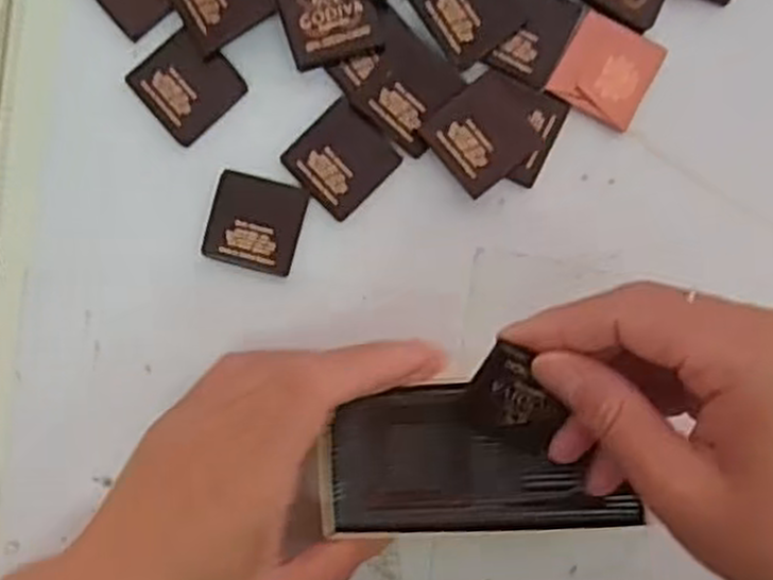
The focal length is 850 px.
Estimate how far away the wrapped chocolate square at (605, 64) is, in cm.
31.9
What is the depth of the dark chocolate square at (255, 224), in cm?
32.3
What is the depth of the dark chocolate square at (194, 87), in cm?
32.0
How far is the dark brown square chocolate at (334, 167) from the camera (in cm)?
32.1
